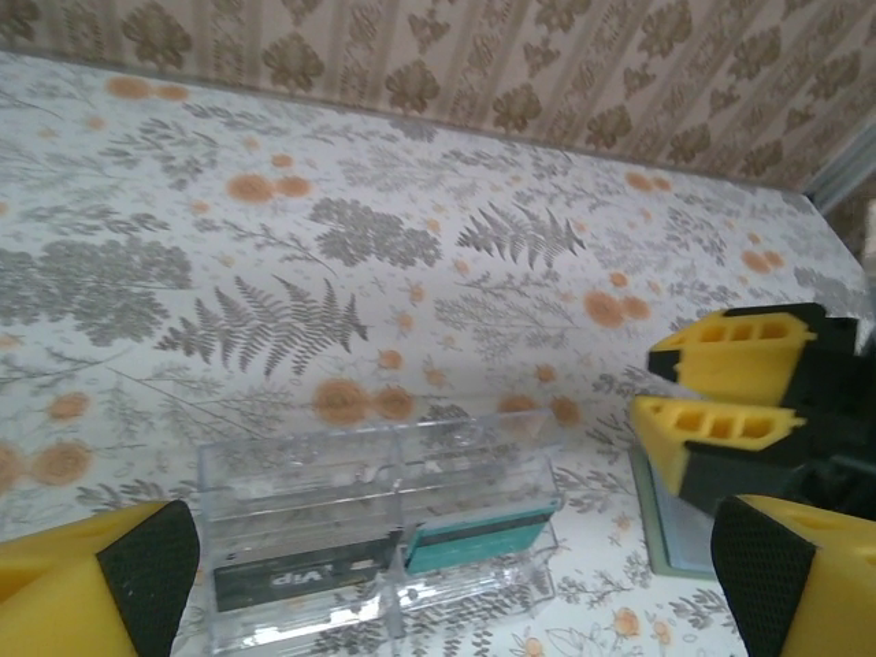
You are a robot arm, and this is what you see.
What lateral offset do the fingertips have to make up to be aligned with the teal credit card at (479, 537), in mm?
right 19 millimetres
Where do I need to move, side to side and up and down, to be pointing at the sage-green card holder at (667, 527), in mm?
right 169 millimetres and down 242 millimetres
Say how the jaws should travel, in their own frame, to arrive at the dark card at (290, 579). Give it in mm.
left 82 millimetres, down 166 millimetres and forward 122 millimetres
